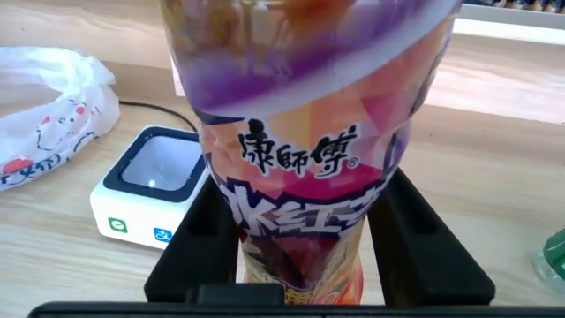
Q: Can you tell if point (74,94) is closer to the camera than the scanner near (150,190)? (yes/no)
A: no
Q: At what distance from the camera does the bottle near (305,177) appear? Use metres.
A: approximately 0.069 m
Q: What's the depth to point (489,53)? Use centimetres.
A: approximately 49.0 cm
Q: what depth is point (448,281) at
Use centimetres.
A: approximately 6.7 cm
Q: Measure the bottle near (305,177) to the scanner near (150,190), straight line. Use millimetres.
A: approximately 235 mm
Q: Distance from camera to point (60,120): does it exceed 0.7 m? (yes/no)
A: no
